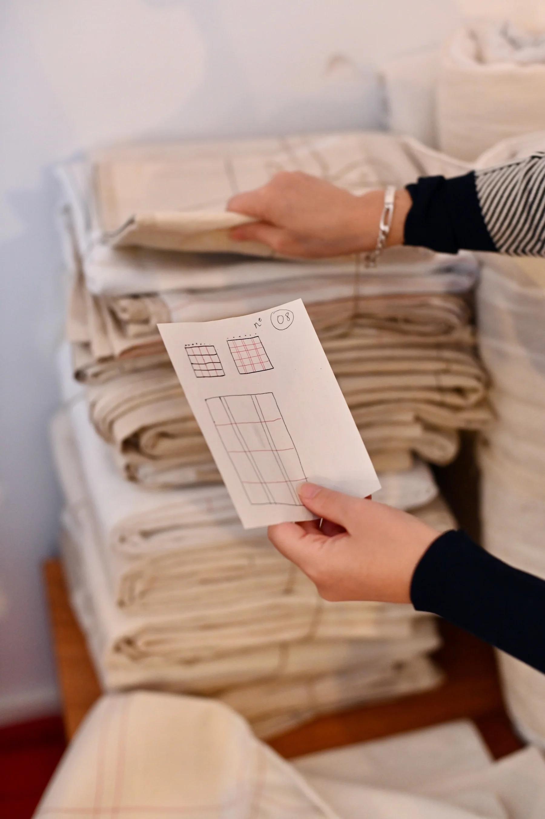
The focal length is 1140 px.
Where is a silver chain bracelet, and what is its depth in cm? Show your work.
Position in the image: (383, 226)
Edge pixels: (372, 266), (394, 185)
Size in the image = √((394 − 372)² + (266 − 185)²) = 84 px
True size ≈ 7.5 cm
Distance = focal length × true size ÷ size in the image = 1140 × 7.5 ÷ 84 = 101.8 cm
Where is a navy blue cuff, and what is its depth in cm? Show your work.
Position in the image: (447, 215)
Edge pixels: (406, 187), (496, 250)
Size in the image = √((496 − 406)² + (250 − 187)²) = 110 px
True size ≈ 9.7 cm
Distance = focal length × true size ÷ size in the image = 1140 × 9.7 ÷ 110 = 100.5 cm
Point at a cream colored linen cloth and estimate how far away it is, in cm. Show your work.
Position in the image: (209, 265)
Edge pixels: (61, 246), (468, 265)
Size in the image = √((468 − 61)² + (265 − 246)²) = 407 px
True size ≈ 38.0 cm
Distance = focal length × true size ÷ size in the image = 1140 × 38.0 ÷ 407 = 106.4 cm
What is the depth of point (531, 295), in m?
1.05
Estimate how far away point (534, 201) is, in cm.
96.2
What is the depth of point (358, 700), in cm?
128.9
